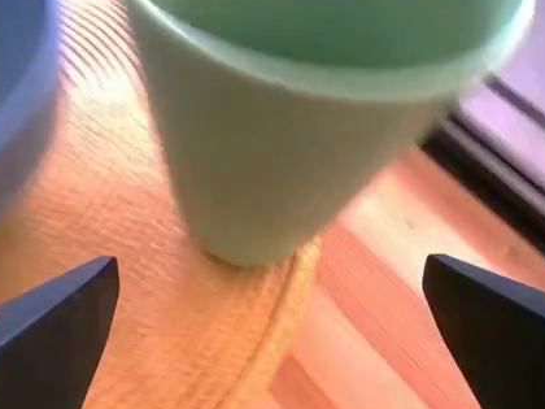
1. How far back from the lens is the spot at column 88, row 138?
7.5 in
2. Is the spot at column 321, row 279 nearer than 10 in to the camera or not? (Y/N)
Y
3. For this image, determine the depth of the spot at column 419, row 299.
7.5 in
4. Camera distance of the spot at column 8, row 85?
6.0 in
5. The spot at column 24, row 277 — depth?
6.2 in
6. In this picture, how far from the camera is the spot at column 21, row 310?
2.8 in
